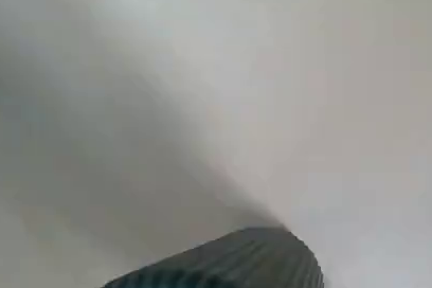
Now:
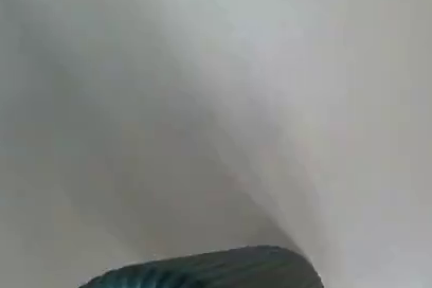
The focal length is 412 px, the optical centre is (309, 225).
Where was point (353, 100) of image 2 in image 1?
[337, 85]
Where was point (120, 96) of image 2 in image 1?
[101, 110]
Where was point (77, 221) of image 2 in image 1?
[79, 244]
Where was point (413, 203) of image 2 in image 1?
[407, 177]
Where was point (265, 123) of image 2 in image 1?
[255, 118]
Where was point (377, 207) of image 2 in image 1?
[374, 185]
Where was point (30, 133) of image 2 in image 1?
[10, 161]
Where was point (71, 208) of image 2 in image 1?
[70, 231]
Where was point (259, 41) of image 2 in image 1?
[237, 37]
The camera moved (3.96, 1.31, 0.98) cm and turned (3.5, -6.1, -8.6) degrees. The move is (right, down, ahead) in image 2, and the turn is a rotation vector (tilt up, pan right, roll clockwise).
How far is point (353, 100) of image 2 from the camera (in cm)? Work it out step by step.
Same point in image 1: (337, 85)
Lens distortion: small
Corrected for the turn = (337, 85) rotated by (-3.5, 6.1, 8.6) degrees = (399, 120)
Parallax in x = 399 - 353 = 46 px
Pixels from centre = 399 - 309 = 90 px
Depth = (focal length * move right - pixels from centre * move ahead) / parallax = (412 * 3.96 - 90 * 0.98) / 46 = (1631.52 - 88.2) / 46 = 1543.32 / 46 = 33.6 cm
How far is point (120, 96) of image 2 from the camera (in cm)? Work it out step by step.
Same point in image 1: (101, 110)
Lens distortion: small
Corrected for the turn = (101, 110) rotated by (-3.5, 6.1, 8.6) degrees = (172, 116)
Parallax in x = 172 - 120 = 52 px
Pixels from centre = 172 - 309 = -137 px
Depth = (focal length * move right - pixels from centre * move ahead) / parallax = (412 * 3.96 - (-137) * 0.98) / 52 = (1631.52 - (-134.26)) / 52 = 1765.78 / 52 = 34.0 cm
